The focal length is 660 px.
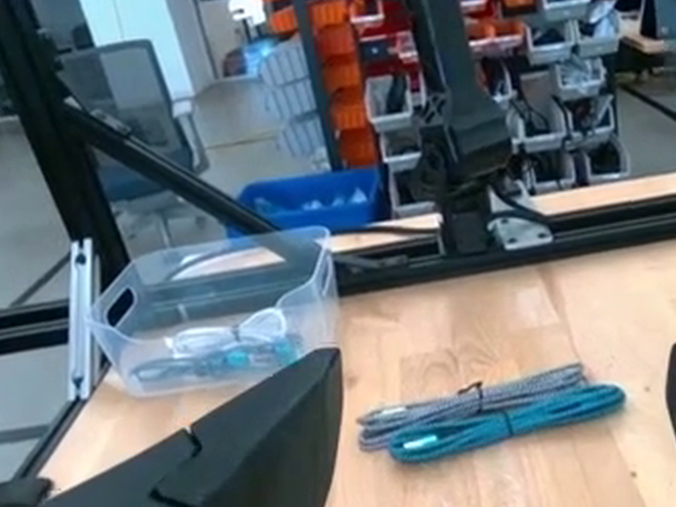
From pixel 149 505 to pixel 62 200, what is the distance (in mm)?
638

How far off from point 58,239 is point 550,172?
282.0 cm

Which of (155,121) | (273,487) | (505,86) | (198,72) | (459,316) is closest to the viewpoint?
(273,487)

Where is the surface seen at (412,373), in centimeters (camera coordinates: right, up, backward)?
(6.2, -9.7, -52.7)

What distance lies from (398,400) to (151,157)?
1.074ft

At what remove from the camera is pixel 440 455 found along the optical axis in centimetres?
42.8

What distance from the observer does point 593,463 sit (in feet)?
1.278

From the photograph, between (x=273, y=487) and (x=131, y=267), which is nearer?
(x=273, y=487)

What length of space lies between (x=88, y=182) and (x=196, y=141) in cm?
302.1

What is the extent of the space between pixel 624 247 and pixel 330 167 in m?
2.171

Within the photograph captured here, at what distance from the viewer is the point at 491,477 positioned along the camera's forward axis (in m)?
0.402

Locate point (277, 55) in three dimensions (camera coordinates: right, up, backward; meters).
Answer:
(-0.224, 0.779, -2.653)

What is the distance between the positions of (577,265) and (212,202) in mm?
361

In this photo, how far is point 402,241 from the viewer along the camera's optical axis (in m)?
0.721

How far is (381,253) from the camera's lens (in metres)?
0.710

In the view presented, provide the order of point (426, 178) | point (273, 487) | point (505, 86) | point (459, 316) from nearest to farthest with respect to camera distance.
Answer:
1. point (273, 487)
2. point (459, 316)
3. point (426, 178)
4. point (505, 86)

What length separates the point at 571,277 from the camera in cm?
60.4

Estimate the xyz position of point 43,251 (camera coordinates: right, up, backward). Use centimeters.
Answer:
(-153.9, 1.0, -375.0)

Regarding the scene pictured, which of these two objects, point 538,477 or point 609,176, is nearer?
point 538,477

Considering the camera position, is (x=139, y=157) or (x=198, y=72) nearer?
(x=139, y=157)

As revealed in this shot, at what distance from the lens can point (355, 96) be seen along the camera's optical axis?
8.440ft

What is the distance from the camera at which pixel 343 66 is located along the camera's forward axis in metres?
2.537

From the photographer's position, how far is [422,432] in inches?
17.35
